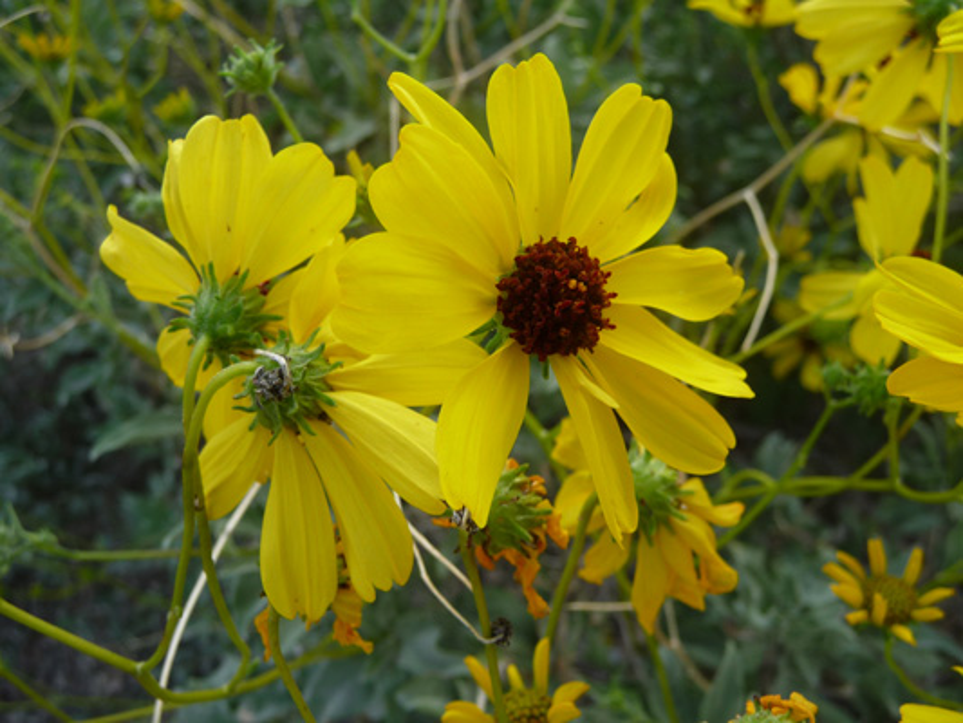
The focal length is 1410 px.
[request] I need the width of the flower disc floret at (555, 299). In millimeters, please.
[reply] About 12 mm across.
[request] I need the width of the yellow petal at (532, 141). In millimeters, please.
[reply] About 7 mm across.
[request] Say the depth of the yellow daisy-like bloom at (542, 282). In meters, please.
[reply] Maybe 0.137 m.
